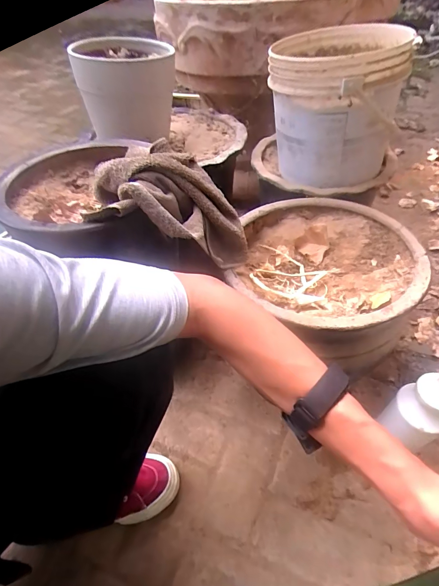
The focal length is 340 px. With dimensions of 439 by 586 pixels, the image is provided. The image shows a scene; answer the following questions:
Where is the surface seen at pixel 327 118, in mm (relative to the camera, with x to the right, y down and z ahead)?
(186, -300, 592)

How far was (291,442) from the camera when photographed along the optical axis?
0.69m

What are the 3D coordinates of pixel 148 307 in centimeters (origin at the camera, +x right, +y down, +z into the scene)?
(-5.9, 1.2, 28.6)

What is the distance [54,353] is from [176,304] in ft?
0.36

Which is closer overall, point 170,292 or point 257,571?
point 170,292

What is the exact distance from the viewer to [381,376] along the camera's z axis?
30.00 inches

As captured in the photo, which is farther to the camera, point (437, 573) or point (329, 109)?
point (329, 109)

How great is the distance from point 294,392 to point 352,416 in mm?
52

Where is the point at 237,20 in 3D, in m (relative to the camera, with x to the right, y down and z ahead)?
(0.036, -0.547, 0.691)

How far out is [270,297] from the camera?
0.51 metres

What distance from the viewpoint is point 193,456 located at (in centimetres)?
67.5

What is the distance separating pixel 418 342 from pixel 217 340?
688mm

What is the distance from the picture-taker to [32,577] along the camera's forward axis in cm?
55.0

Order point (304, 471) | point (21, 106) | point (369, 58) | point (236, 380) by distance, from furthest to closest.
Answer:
point (21, 106) → point (236, 380) → point (304, 471) → point (369, 58)

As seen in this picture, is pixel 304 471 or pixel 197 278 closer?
pixel 197 278

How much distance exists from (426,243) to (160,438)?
37.65 inches

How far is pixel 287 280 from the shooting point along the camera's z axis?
0.57 m

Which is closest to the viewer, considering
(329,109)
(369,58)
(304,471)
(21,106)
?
(369,58)

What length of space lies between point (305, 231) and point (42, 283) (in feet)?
1.68

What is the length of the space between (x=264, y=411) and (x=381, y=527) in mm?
277

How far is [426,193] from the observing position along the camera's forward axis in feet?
4.02

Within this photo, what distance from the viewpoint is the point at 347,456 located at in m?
0.29

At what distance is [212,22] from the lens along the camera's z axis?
2.350ft
